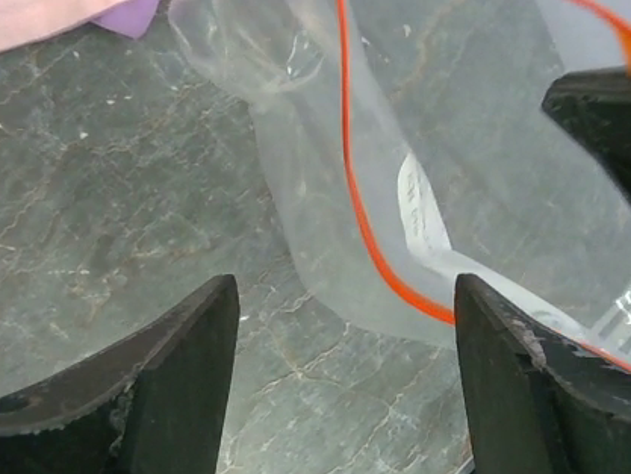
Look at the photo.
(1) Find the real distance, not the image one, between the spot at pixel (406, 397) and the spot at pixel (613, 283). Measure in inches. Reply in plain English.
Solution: That's roughly 11.1 inches.
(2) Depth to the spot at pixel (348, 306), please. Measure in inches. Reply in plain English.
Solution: Around 16.4 inches.
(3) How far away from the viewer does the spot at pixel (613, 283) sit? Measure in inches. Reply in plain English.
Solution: It's roughly 22.7 inches from the lens.
